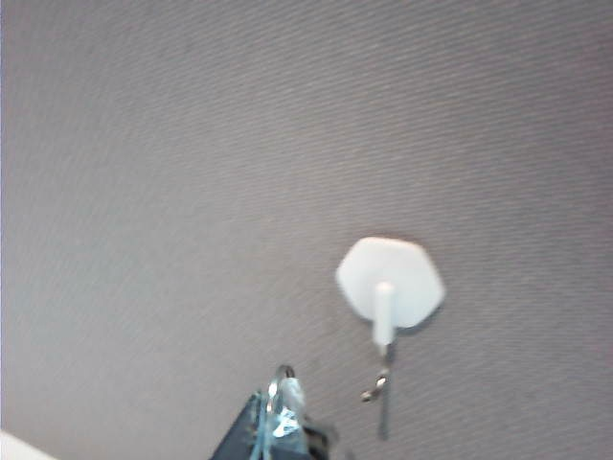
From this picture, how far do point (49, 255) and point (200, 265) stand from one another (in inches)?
3.33

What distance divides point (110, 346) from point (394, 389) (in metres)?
0.14

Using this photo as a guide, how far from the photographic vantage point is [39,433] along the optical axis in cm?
30.8

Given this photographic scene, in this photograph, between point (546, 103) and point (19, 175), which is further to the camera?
point (19, 175)

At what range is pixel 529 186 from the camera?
10.4 centimetres

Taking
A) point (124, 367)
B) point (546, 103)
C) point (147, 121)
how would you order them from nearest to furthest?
1. point (546, 103)
2. point (147, 121)
3. point (124, 367)

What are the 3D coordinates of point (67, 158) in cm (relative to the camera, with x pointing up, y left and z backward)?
(2.6, 9.1, -16.3)

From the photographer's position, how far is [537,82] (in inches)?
3.67

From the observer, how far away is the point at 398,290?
12.9cm

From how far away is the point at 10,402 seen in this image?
30.1 centimetres

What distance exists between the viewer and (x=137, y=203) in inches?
6.28

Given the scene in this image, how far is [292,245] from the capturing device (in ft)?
0.46

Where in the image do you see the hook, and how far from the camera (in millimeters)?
(378,386), 155 millimeters

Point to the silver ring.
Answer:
(280, 386)

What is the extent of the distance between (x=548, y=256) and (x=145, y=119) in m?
0.12

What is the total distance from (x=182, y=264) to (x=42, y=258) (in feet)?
0.27

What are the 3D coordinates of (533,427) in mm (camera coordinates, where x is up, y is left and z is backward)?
(-62, -69, -137)

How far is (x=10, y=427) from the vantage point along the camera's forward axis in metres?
0.33

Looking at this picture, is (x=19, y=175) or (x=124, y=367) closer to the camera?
(x=19, y=175)
